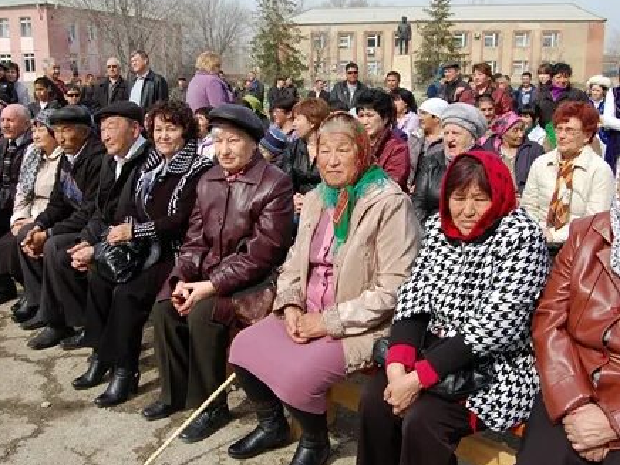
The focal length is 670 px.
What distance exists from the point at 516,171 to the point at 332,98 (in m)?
5.31

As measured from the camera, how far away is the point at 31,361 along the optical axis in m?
4.28

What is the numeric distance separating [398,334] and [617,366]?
0.80 metres

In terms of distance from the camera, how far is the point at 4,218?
5410mm

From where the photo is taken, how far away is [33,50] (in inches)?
2106

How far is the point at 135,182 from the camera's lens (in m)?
4.12

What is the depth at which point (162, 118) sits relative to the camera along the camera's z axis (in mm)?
3972

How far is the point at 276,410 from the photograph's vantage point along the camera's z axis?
10.6ft

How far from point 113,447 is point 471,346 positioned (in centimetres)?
187

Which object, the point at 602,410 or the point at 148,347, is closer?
the point at 602,410

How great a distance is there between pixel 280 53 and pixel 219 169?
132 ft

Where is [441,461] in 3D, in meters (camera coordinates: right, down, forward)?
(0.47, 0.83, 2.42)

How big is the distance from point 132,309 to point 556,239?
2500mm

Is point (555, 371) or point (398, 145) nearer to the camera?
point (555, 371)

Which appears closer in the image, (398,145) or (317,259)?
(317,259)

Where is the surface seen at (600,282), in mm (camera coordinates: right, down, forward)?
(995, 170, 2308)

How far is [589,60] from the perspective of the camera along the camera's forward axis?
194 ft

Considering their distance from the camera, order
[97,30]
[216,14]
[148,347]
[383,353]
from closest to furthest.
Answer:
[383,353] < [148,347] < [97,30] < [216,14]

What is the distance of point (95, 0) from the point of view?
113ft

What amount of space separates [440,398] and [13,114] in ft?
14.3

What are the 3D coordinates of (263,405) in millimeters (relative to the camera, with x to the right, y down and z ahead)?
(-221, 828, 3184)

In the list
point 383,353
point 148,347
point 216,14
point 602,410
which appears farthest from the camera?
point 216,14

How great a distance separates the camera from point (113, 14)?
112ft
